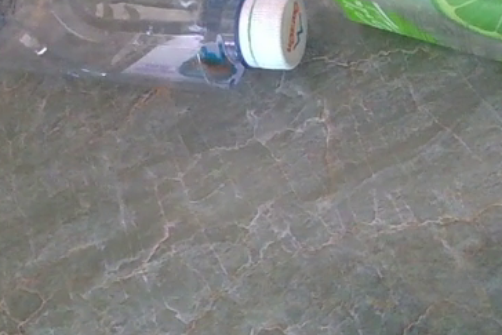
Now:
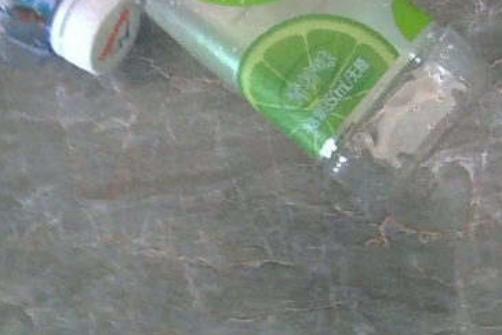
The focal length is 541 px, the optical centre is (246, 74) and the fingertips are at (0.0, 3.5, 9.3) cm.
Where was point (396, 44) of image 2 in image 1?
out of view
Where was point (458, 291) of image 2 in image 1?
out of view
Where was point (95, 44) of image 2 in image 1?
[282, 34]
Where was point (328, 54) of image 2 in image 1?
out of view
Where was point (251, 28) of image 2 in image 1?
out of view
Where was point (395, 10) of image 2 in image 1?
out of view
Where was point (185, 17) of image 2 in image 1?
out of view
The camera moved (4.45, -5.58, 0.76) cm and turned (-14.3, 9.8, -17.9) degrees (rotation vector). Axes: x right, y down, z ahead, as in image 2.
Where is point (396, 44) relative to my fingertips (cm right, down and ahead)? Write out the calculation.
Same point in image 1: out of view, so can't triangulate
Depth ≈ 15.4 cm
Right of the camera = (x - centre x) × depth / focal length = (396 - 246) × 15.4 / 541 = 4.3 cm
Down from the camera = (y - centre y) × depth / focal length = (44 - 74) × 15.4 / 541 = -0.9 cm
From the fingertips = (right, down, depth) - fingertips = (4.3, -0.9, 15.4) - (0.0, 3.5, 9.3) = (4.3, -4.4, 6.1) cm
If I closed now, would that point be between the fingertips? no
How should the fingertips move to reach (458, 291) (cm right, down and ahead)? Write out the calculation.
Same point in image 1: out of view, so can't triangulate
Depth ≈ 19.1 cm
Right of the camera = (x - centre x) × depth / focal length = (458 - 246) × 19.1 / 541 = 7.5 cm
Down from the camera = (y - centre y) × depth / focal length = (291 - 74) × 19.1 / 541 = 7.7 cm
From the fingertips = (right, down, depth) - fingertips = (7.5, 7.7, 19.1) - (0.0, 3.5, 9.3) = (7.5, 4.2, 9.8) cm
If I closed now, would that point be between the fingertips? no
